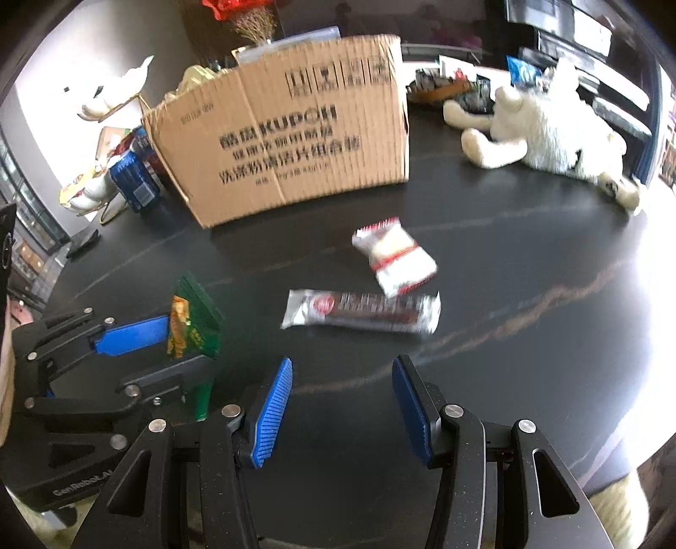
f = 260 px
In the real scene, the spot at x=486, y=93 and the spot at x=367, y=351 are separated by 18.9 inches, point to point.
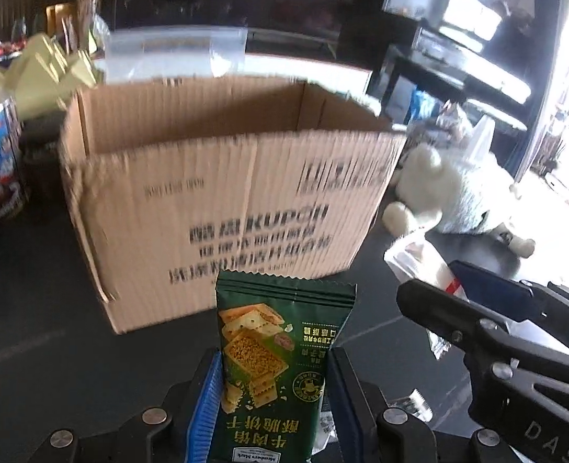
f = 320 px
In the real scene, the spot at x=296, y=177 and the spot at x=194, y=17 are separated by 60.2 inches, point to point.
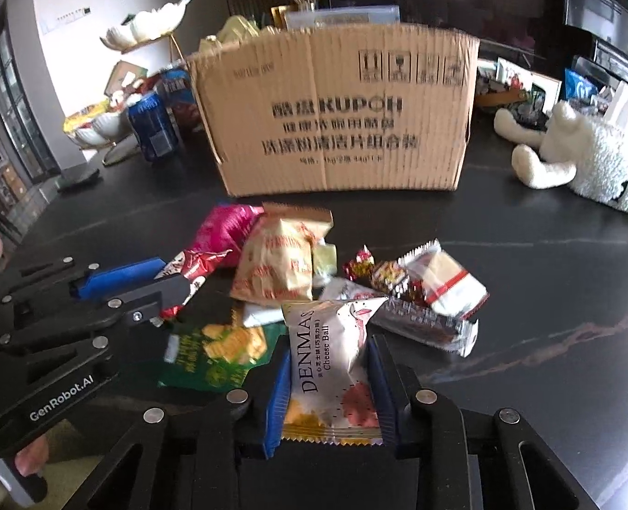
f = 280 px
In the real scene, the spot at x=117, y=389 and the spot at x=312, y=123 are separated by 10.6 inches, point to point.
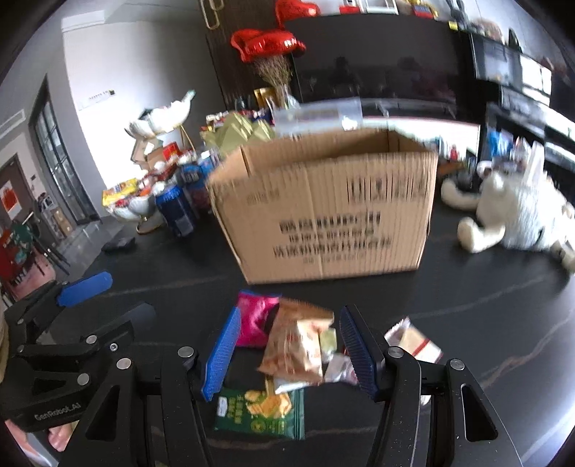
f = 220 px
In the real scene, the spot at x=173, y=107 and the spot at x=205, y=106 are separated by 121.4 inches, point to point.
